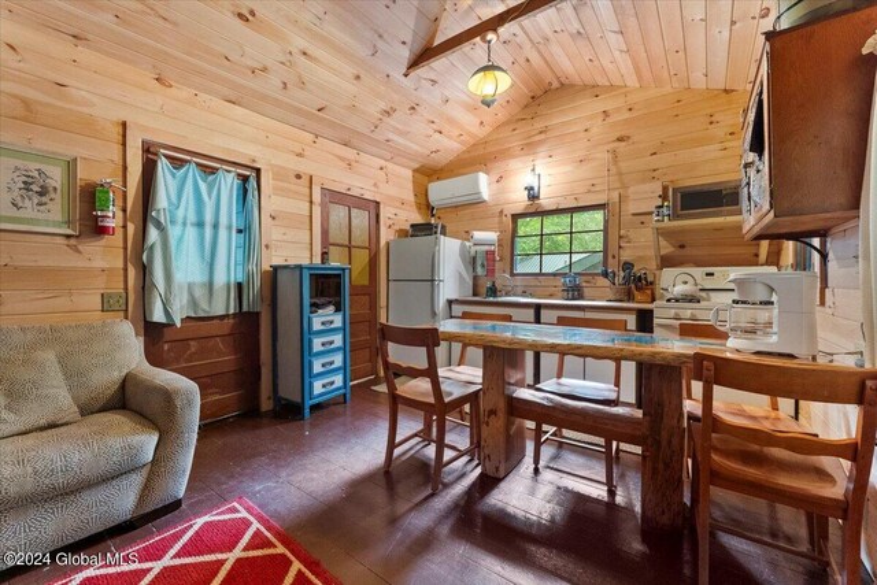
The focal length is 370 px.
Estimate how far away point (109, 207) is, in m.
2.307
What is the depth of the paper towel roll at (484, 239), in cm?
438.7
